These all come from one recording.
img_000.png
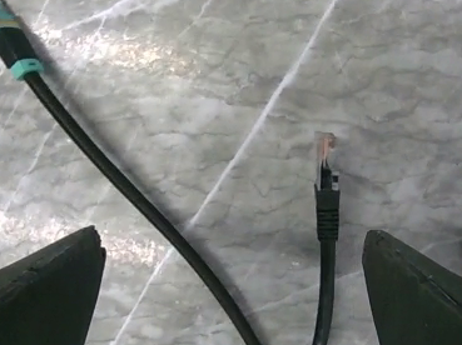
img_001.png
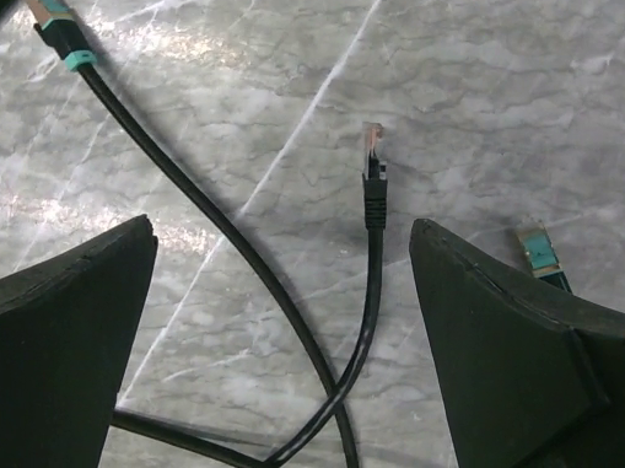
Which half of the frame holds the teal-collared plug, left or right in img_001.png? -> Left
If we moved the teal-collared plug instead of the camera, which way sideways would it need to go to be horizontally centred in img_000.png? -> Right
